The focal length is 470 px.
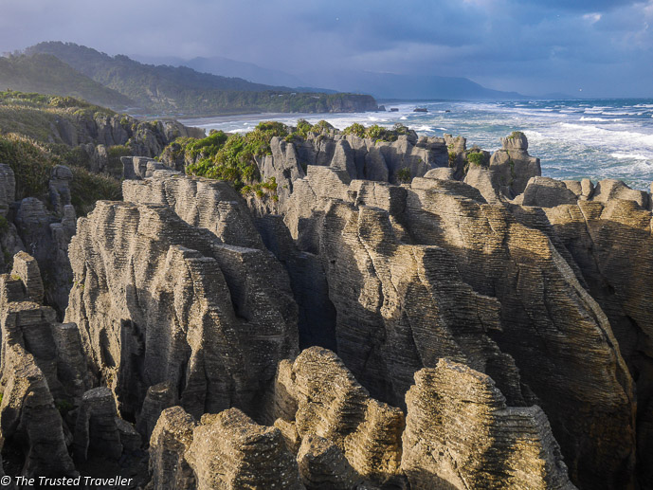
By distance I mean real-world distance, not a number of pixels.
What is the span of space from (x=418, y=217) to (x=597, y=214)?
6222 millimetres

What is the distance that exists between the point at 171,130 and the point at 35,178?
49.5 meters

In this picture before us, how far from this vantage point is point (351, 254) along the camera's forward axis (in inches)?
520

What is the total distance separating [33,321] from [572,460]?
14678 millimetres

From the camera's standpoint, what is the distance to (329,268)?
14258mm

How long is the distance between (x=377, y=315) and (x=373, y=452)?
4437 mm

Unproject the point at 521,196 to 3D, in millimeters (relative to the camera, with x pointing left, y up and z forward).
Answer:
(-8922, 2209, 21562)

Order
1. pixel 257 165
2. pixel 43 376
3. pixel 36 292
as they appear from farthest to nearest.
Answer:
pixel 257 165 → pixel 36 292 → pixel 43 376

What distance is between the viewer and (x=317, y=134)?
54.8 meters

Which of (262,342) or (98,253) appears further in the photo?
(98,253)

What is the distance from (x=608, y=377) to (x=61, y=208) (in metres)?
29.7

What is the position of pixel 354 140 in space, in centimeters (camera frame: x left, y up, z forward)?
(-254, 931, 4216)

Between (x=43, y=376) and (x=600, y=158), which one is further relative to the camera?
(x=600, y=158)

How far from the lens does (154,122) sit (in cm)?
7894

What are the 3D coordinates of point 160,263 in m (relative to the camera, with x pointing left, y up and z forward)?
(4.46, -0.48, 12.68)

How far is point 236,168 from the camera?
137 feet

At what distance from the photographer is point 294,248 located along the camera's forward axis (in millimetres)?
15891

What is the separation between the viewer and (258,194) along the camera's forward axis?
3588 cm

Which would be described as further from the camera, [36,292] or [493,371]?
[36,292]

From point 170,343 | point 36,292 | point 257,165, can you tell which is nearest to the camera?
point 170,343

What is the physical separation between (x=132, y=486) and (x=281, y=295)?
18.3ft

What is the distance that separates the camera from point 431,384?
26.6 ft

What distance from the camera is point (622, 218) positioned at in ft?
49.3
